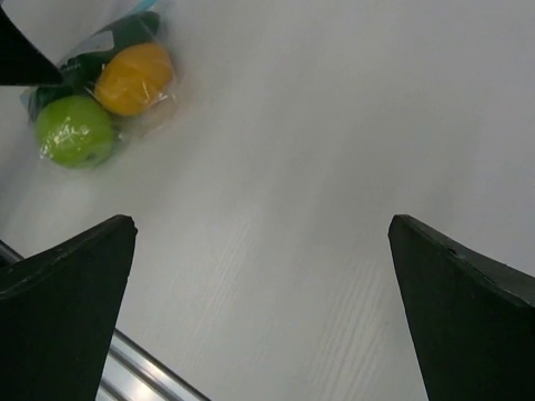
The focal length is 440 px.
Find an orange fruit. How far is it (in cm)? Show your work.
Pixel: (132, 81)
Edge pixels: (106, 108), (165, 49)
Apparent size = √((165 - 106)² + (108 - 49)²) = 83 px
Real size ≈ 9.2 cm
Distance from the camera = focal length × real size / apparent size = 440 × 9.2 / 83 = 48.8 cm
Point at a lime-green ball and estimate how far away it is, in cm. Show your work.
Pixel: (76, 132)
Edge pixels: (38, 142), (112, 123)
Apparent size = √((112 - 38)² + (142 - 123)²) = 76 px
Real size ≈ 8.0 cm
Distance from the camera = focal length × real size / apparent size = 440 × 8.0 / 76 = 46.3 cm
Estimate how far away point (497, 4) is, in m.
0.385
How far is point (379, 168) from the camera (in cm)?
38.3
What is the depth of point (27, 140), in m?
0.575
